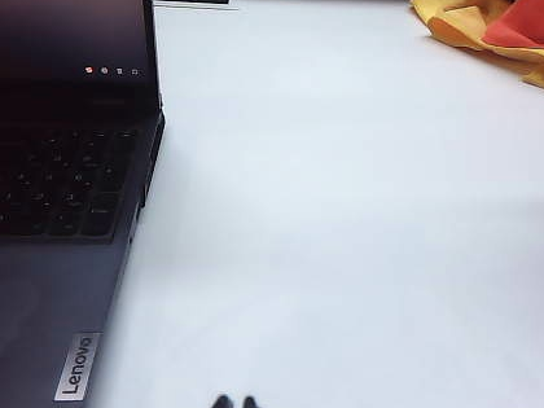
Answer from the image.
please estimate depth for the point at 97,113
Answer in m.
Roughly 0.398 m from the viewpoint.
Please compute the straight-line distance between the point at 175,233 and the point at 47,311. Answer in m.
approx 0.090 m
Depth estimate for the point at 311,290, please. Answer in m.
I'd say 0.301 m.
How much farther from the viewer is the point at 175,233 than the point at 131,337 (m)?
Depth difference is 0.059 m.
